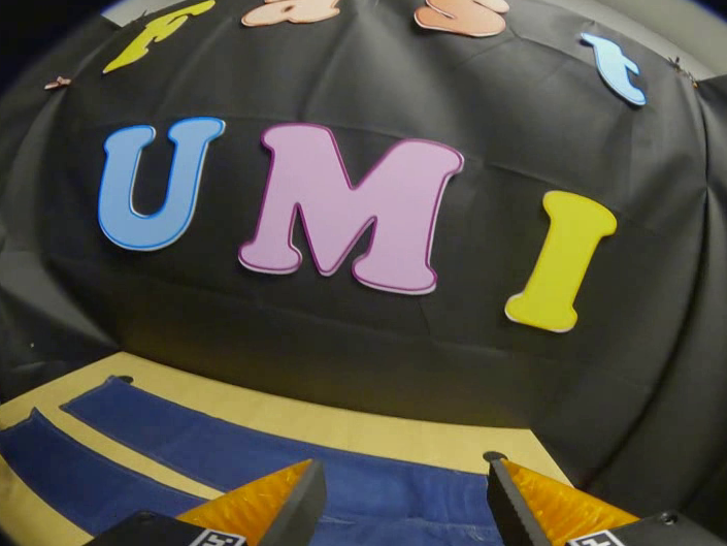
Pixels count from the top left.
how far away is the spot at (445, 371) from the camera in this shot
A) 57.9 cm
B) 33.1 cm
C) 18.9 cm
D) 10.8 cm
A
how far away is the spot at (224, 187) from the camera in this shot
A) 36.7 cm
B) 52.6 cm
B
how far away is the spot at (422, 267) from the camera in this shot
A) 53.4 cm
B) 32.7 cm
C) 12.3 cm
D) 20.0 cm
A
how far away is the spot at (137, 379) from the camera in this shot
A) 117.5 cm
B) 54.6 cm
B
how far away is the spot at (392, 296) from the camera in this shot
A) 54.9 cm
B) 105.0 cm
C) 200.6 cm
A
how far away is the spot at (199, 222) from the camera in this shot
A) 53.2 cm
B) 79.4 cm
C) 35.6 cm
A
